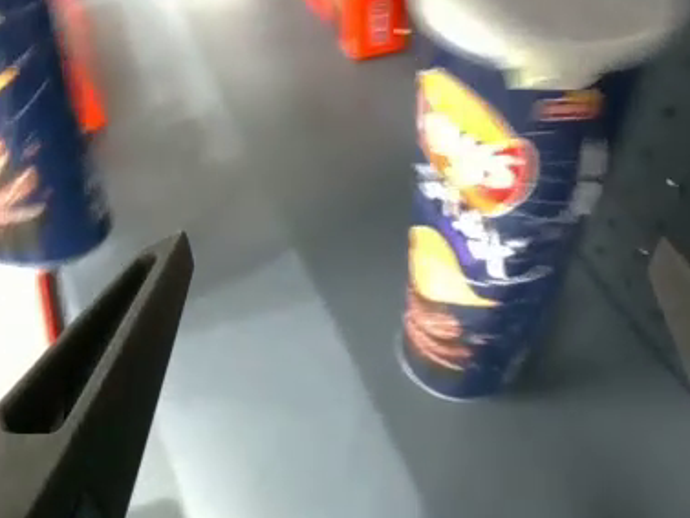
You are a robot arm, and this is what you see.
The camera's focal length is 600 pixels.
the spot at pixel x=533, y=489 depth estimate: 28.8 cm
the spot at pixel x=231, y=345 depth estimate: 34.2 cm
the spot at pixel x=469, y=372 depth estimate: 27.8 cm
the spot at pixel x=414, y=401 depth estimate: 31.7 cm
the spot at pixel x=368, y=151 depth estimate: 42.9 cm
